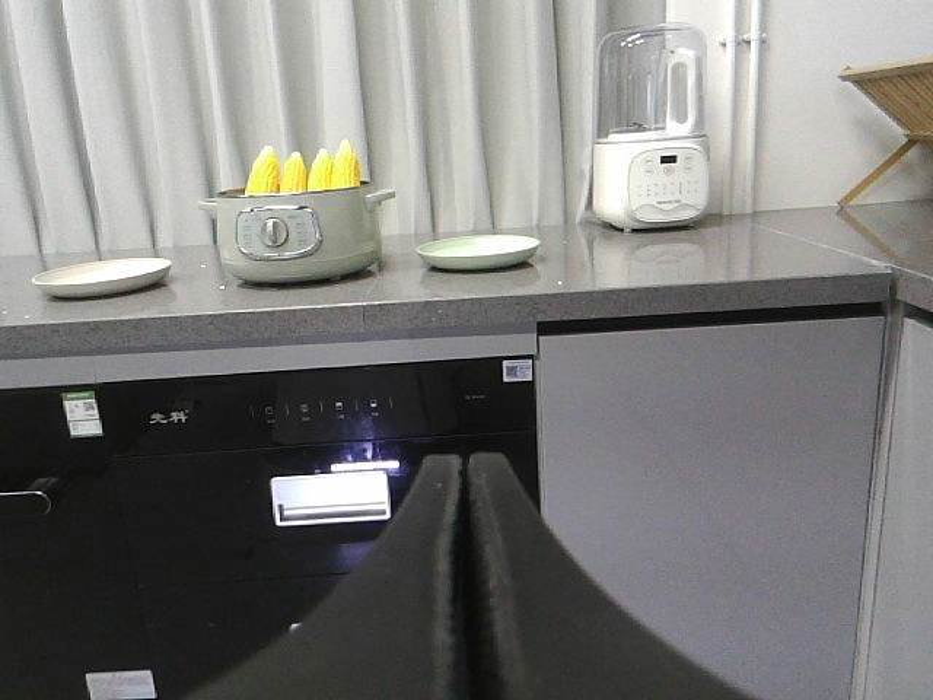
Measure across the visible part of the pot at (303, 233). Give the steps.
True size ≈ 23.6 cm
Endpoints: (216, 238), (378, 229)
Size in pixels = sqrt((378 - 216)^2 + (238 - 229)^2) = 162 px
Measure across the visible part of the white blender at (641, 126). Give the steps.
True size ≈ 20.9 cm
Endpoints: (596, 126), (703, 126)
Size in pixels = 703 - 596 = 107 px
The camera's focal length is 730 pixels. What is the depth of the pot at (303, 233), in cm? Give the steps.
Depth = focal length * true size / size in pixels = 730 * 23.6 / 162 = 106.3 cm
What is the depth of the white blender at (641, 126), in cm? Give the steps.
Depth = focal length * true size / size in pixels = 730 * 20.9 / 107 = 142.6 cm
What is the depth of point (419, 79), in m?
1.462
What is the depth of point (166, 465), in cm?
101.1
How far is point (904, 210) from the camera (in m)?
1.395
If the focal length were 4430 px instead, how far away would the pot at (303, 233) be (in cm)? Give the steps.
Depth = focal length * true size / size in pixels = 4430 * 23.6 / 162 = 645.4 cm
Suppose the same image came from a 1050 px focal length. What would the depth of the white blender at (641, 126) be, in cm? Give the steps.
Depth = focal length * true size / size in pixels = 1050 * 20.9 / 107 = 205.1 cm
